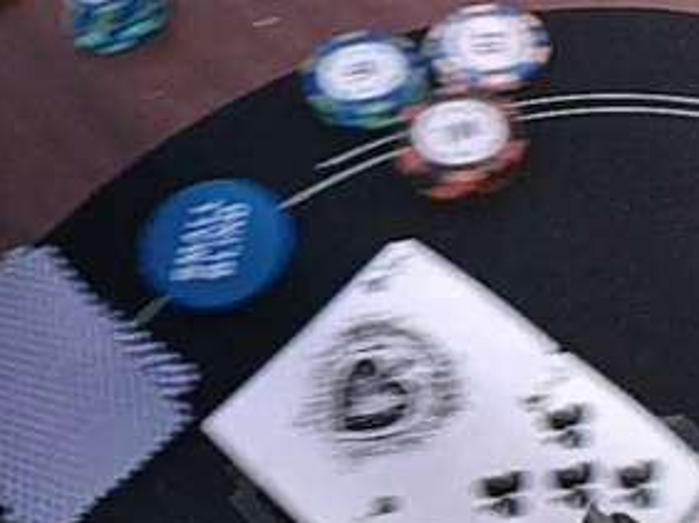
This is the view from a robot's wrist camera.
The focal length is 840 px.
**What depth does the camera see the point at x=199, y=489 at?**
Around 23.6 cm.

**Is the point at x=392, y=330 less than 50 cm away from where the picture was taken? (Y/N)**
Y

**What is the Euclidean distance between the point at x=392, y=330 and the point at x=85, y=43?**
It comes to 18.3 cm.

